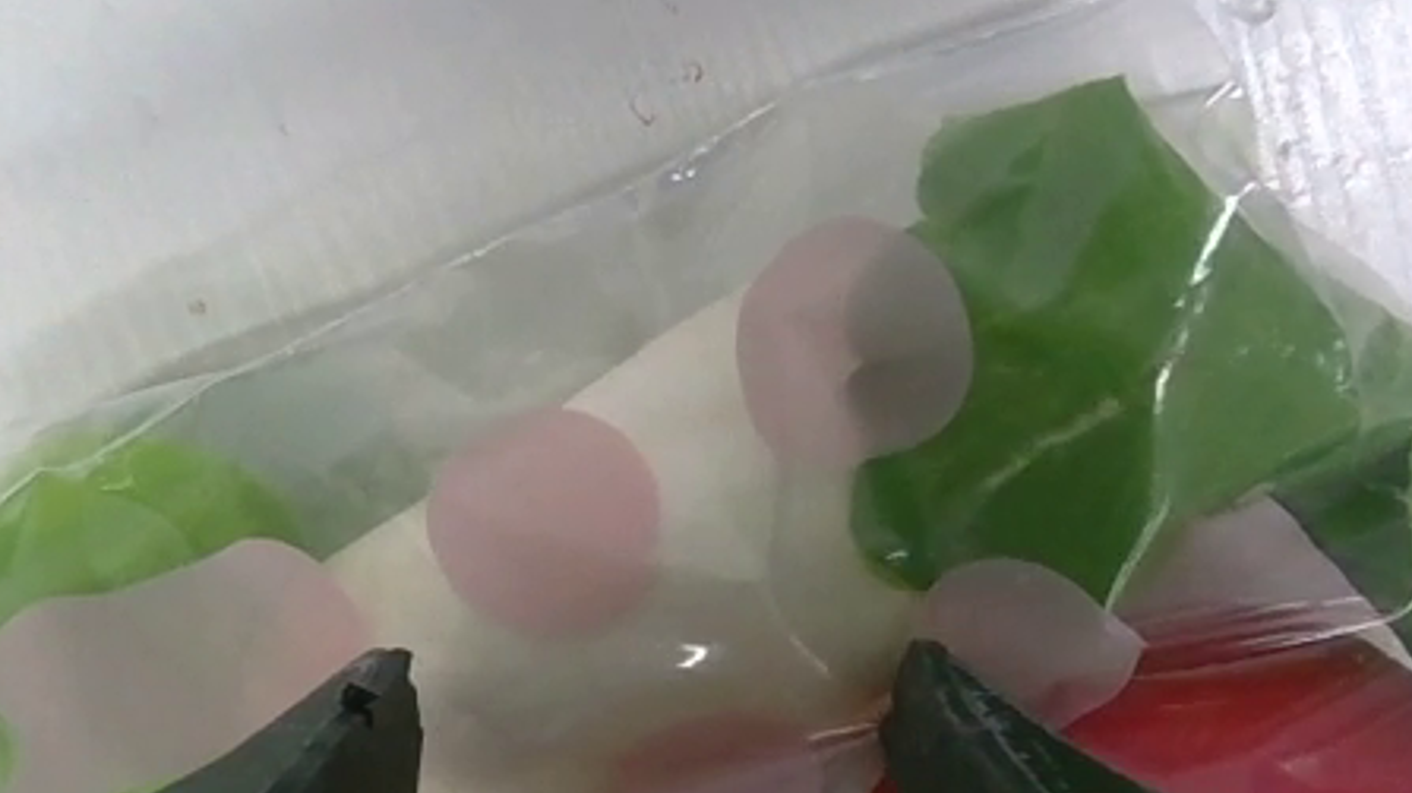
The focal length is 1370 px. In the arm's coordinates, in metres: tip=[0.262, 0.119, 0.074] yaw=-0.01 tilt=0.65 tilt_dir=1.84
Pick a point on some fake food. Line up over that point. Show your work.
Fake food: pixel (1097, 377)
Where the gripper would land: (641, 661)
Error right in the image: about 0.047 m
Error up in the image: about 0.031 m
Image right, in the arm's axes = (cos(yaw), sin(yaw)) = (cos(-0.01), sin(-0.01)) = (1.000, -0.010)
Image up, in the arm's axes = (-sin(yaw), cos(yaw)) = (0.010, 1.000)
Move = error right * image right + error up * image up = 0.047 * (1.000, -0.010) + 0.031 * (0.010, 1.000) = (0.047, 0.031) m
Target = tip + move = (0.262, 0.119) + (0.047, 0.031) = (0.309, 0.150) m
Length of the move = sqrt(0.047^2 + 0.031^2) = 0.056 m
Lined up to begin with (within 0.02 m)? 0.056 >= 0.02, so no
